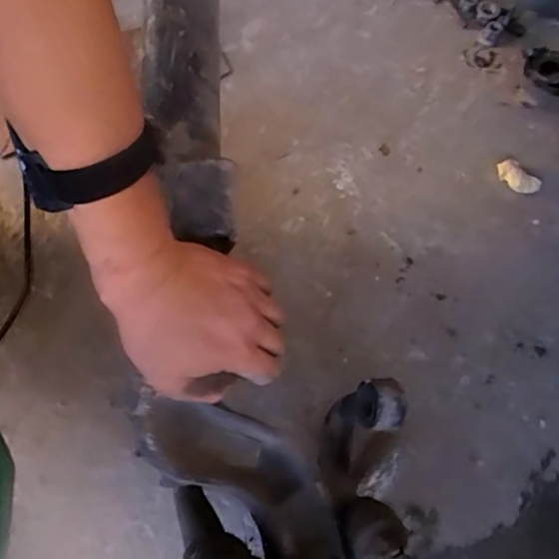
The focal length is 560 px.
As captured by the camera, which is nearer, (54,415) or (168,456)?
(168,456)

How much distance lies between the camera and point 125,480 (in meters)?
0.533

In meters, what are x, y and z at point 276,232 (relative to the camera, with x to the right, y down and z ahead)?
(-0.004, -0.054, 0.630)

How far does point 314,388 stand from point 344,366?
3.9 centimetres

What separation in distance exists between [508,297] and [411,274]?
0.108 metres

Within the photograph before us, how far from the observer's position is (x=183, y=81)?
45.3 cm

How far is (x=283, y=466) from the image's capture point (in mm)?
425

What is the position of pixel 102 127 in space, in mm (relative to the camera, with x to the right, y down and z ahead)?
(-87, -75, 275)

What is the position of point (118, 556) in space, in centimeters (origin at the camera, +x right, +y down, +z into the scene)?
(-14.6, 25.1, 50.6)

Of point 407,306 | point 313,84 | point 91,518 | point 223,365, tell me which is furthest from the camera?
point 313,84

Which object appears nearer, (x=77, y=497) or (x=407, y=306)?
(x=77, y=497)

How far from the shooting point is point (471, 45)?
74.0cm

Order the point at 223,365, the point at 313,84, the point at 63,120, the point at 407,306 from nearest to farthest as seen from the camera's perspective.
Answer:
the point at 63,120 < the point at 223,365 < the point at 407,306 < the point at 313,84

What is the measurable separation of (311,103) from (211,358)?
431 millimetres

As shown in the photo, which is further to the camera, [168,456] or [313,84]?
[313,84]

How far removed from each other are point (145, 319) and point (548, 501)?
16.79 inches

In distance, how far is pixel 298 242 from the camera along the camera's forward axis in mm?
630

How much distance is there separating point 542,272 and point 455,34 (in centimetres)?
35.0

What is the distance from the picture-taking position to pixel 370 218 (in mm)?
641

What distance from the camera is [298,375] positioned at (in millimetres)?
582

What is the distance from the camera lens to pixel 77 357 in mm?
572

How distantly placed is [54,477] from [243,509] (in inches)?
7.22

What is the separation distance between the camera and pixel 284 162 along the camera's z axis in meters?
0.666
